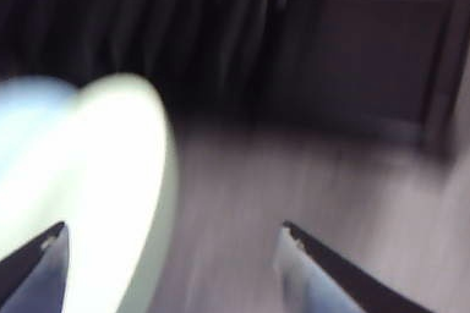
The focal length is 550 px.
* **distance, fingertips to the rack at x=362, y=69:** 24.5 centimetres.
